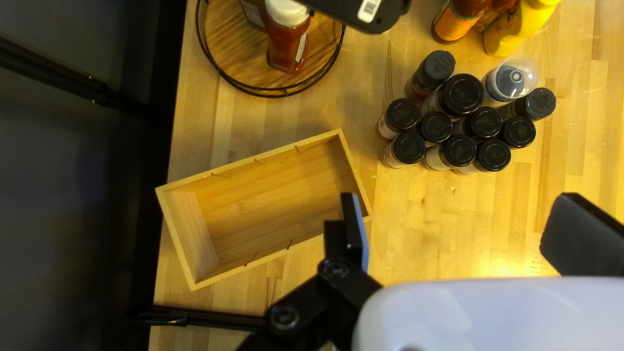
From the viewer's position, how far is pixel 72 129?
0.568 metres

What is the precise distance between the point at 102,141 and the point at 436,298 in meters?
0.710

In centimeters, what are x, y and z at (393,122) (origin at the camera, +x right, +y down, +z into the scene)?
(11.4, -8.2, 47.1)

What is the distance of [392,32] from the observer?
0.583m

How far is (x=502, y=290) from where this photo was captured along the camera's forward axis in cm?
7.8

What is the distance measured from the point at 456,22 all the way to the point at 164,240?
0.582 meters

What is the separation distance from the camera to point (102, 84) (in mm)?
632

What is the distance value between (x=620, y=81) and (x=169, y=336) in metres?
0.871

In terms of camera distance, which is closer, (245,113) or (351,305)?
(351,305)

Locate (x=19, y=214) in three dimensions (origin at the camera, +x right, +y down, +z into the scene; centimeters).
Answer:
(-41.3, 4.7, 48.3)

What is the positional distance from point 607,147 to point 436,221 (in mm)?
308

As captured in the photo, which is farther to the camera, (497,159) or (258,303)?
(258,303)

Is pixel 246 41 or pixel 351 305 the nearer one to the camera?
pixel 351 305

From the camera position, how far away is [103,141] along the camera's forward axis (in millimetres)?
641

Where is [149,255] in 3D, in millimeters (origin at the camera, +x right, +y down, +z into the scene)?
(-369, 170, 786)

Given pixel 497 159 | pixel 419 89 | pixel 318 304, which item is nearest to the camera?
pixel 318 304

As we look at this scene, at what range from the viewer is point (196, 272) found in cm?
47.0

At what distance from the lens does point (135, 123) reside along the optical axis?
2.410 feet

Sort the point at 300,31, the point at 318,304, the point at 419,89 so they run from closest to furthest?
the point at 318,304 < the point at 300,31 < the point at 419,89

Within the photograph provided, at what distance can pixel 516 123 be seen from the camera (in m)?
0.465

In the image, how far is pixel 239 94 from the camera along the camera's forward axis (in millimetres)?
589

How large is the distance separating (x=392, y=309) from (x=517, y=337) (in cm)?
2.4

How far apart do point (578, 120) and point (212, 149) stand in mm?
616
